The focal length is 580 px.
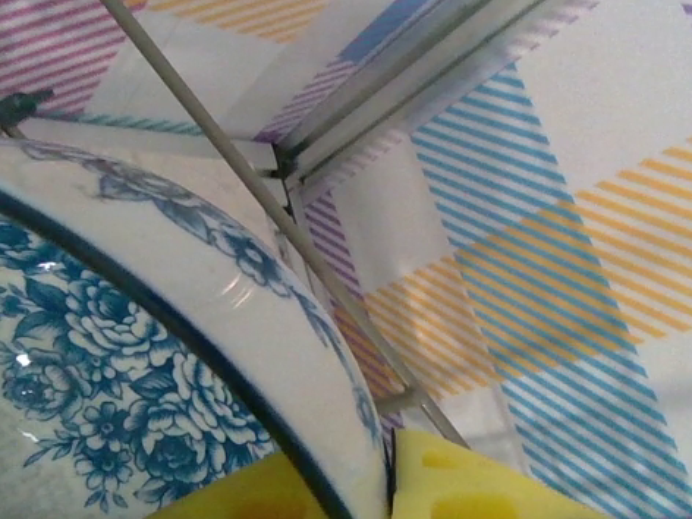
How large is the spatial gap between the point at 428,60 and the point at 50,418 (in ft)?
0.960

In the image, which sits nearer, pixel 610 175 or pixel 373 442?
pixel 373 442

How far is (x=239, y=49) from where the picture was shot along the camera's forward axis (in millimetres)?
325

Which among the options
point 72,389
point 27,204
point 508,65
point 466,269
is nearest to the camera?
point 27,204

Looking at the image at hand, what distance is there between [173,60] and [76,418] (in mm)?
239

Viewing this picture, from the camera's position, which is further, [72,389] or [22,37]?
[22,37]

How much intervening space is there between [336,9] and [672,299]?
0.773 feet

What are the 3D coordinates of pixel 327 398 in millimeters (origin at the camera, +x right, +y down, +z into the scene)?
(-2, 15, 64)

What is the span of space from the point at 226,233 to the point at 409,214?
33.7 centimetres

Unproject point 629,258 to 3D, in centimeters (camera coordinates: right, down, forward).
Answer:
(15.0, 0.0, 29.9)

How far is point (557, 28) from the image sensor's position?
0.318 metres

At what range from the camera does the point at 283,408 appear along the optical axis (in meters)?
0.056

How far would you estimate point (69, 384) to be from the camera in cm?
12.7

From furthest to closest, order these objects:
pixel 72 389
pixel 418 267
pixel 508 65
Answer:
pixel 418 267 → pixel 508 65 → pixel 72 389

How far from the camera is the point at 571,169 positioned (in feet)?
1.046

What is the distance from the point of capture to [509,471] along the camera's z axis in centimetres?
7.5

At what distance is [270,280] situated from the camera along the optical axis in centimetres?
7.0

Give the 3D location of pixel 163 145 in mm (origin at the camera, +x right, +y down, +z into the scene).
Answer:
(-114, -71, 361)

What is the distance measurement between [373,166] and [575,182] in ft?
0.499

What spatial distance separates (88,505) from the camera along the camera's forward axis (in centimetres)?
13.0

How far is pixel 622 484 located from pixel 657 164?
0.172 meters

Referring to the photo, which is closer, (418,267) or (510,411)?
(510,411)

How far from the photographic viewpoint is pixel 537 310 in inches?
13.32
